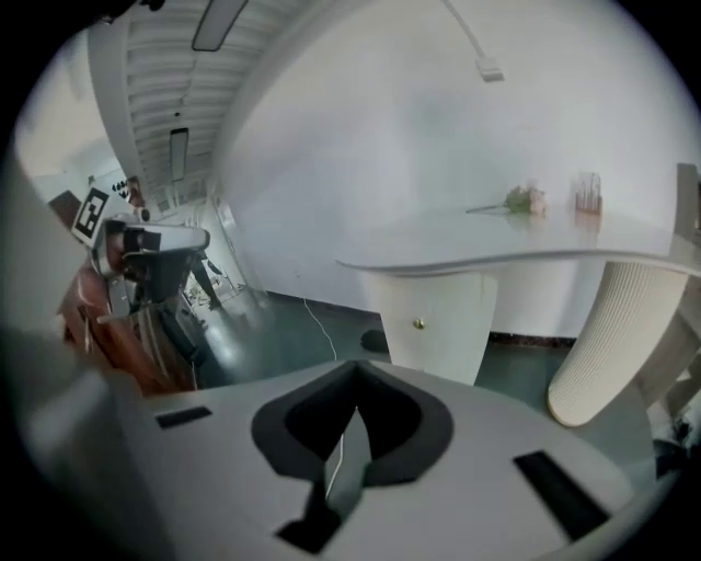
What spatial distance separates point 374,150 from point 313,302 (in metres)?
1.57

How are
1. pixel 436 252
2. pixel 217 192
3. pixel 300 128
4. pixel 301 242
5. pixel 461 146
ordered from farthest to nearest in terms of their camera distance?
pixel 217 192
pixel 301 242
pixel 300 128
pixel 461 146
pixel 436 252

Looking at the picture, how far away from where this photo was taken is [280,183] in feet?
4.08

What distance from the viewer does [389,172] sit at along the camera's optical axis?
0.75m

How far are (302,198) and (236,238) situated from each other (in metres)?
2.24

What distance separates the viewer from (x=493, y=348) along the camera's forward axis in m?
0.76

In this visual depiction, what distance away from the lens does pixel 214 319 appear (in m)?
2.28

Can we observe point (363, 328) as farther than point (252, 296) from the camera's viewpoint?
No

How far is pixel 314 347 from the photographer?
1236mm

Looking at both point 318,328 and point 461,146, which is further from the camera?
point 318,328

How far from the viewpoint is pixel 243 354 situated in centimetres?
134.0

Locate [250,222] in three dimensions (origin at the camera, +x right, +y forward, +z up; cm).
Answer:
(-142.3, 193.2, 73.0)

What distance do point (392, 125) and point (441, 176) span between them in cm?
35.0

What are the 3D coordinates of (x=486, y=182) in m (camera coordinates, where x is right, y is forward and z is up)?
(0.547, 0.527, 0.398)

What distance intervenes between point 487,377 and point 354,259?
0.92 metres

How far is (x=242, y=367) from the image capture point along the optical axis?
118.7 cm

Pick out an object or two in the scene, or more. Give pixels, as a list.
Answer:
- small gold knob [416, 323]

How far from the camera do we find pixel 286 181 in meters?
1.20
